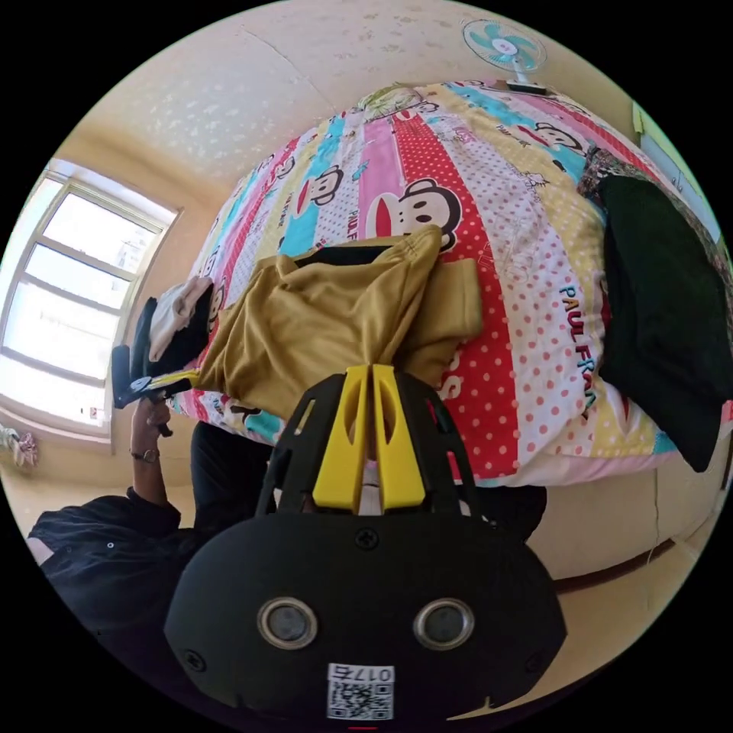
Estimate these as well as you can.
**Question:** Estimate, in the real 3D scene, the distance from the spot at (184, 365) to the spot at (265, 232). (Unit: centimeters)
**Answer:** 52.0

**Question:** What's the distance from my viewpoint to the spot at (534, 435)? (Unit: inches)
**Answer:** 6.5

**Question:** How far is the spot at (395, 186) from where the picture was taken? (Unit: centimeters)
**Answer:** 32.7

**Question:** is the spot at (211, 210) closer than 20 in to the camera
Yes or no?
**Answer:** No

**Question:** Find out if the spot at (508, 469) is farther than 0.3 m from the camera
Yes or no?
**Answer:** No

